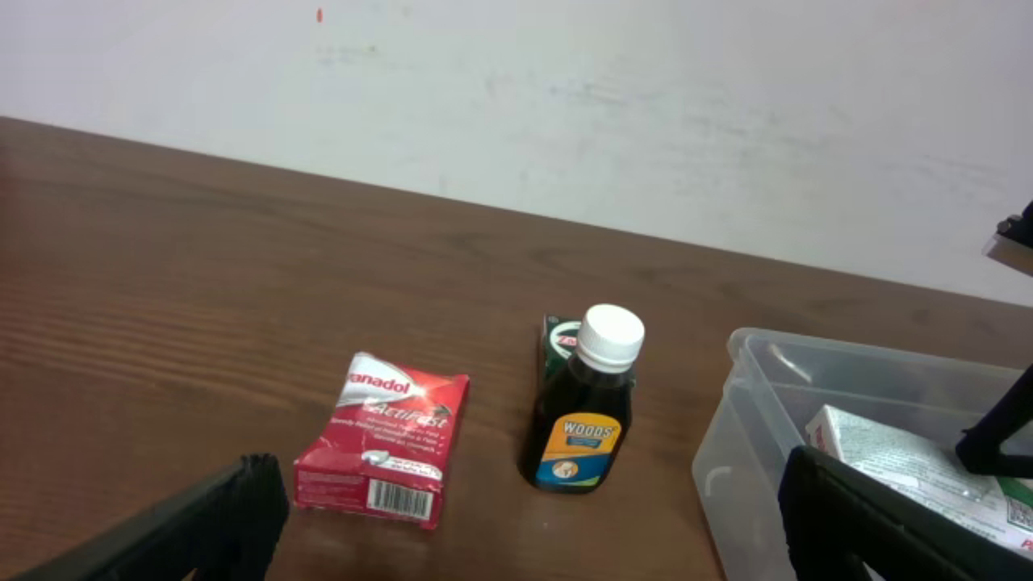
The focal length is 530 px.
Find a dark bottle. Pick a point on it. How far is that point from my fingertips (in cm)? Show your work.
Where the fingertips would meet: pixel (514, 477), depth ~ 9.5 cm
Dark bottle: pixel (583, 404), depth ~ 25.8 cm
Forward = object depth - fingertip depth = 25.8 - 9.5 = 16.3 cm
Right of the fingertips ~ 3.2 cm
Down from the fingertips ~ 2.1 cm
Straight-line distance = sqrt(forward**2 + right**2 + down**2) = sqrt(16.3**2 + 3.2**2 + 2.1**2) = 16.7 cm
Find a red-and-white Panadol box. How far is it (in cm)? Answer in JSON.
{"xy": [372, 467], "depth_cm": 24.5}
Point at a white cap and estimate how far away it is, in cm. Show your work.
Pixel: (610, 333)
Edge pixels: (598, 370), (621, 308)
Size in pixels = sqrt((621 - 598)**2 + (370 - 308)**2) = 66 px
Real size ~ 3.2 cm
Depth = focal length * real size / size in pixels = 530 * 3.2 / 66 = 25.7 cm
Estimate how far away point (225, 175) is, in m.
0.549
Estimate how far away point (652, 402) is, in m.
0.377
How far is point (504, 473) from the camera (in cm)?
30.0
